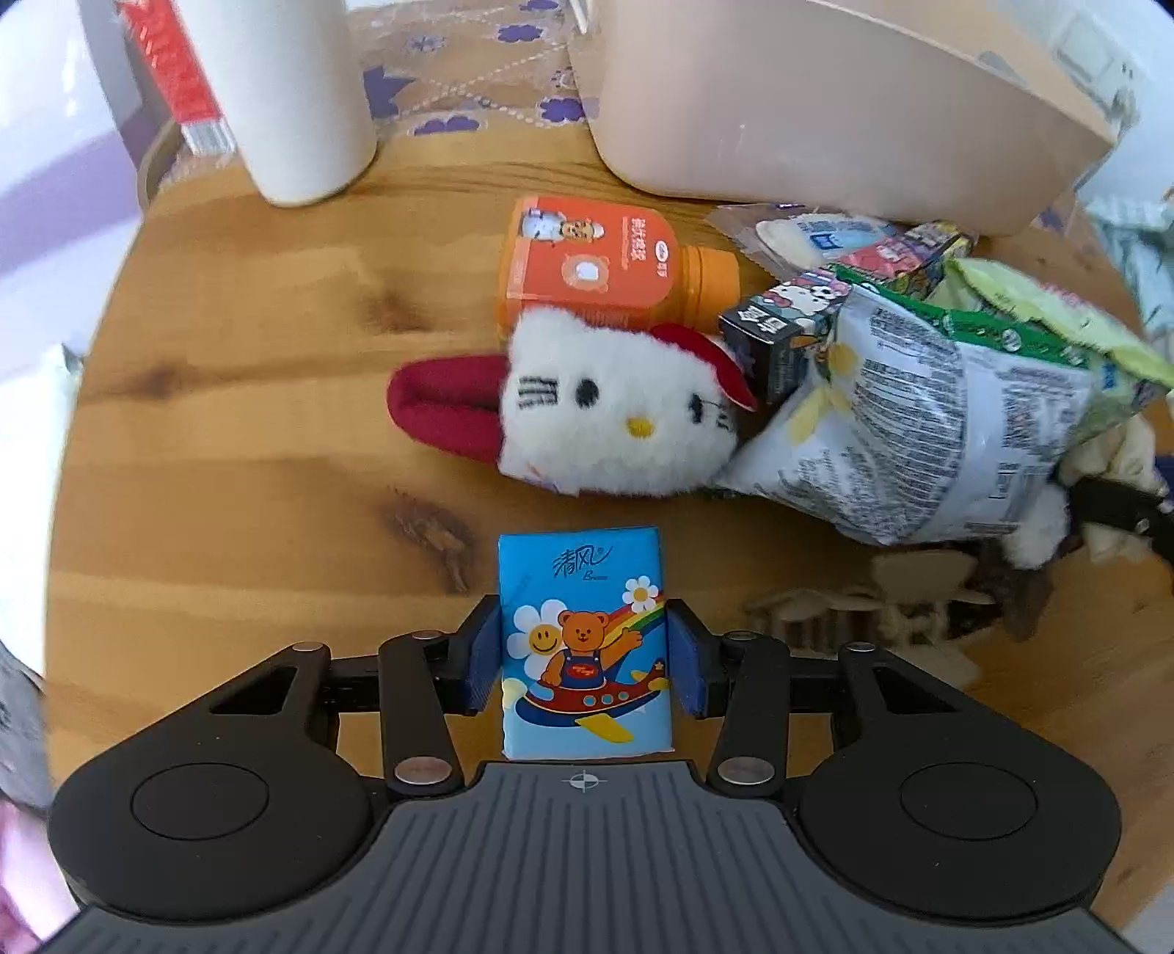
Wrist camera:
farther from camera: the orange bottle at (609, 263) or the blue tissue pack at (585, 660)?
the orange bottle
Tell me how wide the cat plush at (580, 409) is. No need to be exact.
5 centimeters
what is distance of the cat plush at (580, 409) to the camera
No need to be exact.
13 centimeters
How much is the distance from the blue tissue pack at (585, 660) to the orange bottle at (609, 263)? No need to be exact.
11 centimeters
